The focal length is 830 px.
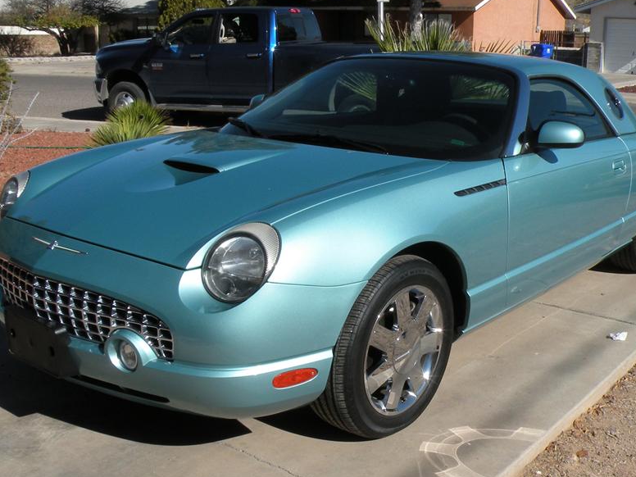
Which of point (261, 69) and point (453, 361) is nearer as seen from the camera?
point (453, 361)

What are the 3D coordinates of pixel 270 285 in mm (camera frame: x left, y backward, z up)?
(170, -2968, -168)

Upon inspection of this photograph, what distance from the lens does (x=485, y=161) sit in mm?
4018

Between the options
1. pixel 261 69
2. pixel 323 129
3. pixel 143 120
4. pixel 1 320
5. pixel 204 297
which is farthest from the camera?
pixel 261 69

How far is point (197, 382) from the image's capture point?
2.96 m

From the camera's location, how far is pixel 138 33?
46.3 meters

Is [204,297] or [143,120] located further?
[143,120]

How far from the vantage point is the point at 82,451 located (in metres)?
3.43

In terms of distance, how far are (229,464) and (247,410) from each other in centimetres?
40

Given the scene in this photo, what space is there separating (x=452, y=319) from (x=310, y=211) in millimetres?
965

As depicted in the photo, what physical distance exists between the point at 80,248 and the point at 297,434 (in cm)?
120

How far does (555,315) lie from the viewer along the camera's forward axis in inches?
202

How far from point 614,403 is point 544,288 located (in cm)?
75

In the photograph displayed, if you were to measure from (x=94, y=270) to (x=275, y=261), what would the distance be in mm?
701

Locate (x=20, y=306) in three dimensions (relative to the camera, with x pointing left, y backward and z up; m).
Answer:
(1.22, -3.44, -0.28)

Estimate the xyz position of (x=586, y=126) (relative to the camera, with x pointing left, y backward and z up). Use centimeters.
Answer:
(-163, -503, 68)

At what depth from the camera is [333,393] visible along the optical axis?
10.6 ft

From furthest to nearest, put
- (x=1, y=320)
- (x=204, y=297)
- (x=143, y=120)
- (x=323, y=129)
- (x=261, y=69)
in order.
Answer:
(x=261, y=69)
(x=143, y=120)
(x=323, y=129)
(x=1, y=320)
(x=204, y=297)

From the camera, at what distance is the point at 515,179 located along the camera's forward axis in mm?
4075

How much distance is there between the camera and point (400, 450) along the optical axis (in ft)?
11.4

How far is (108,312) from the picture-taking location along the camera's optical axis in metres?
3.11

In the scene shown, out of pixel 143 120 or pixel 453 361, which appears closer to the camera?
pixel 453 361

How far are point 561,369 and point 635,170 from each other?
1647mm
